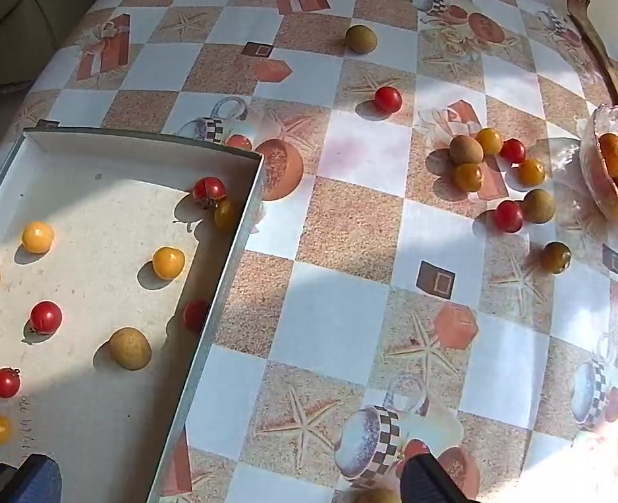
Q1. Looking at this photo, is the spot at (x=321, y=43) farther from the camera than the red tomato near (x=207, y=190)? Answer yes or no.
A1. yes

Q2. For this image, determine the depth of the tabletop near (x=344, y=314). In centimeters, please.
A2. 25.3

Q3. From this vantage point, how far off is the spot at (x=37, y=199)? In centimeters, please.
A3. 28.0

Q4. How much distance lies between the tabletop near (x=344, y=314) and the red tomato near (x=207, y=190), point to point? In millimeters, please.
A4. 119

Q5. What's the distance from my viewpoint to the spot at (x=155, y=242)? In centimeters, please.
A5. 26.5

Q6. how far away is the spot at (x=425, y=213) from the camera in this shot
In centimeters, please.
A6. 27.9

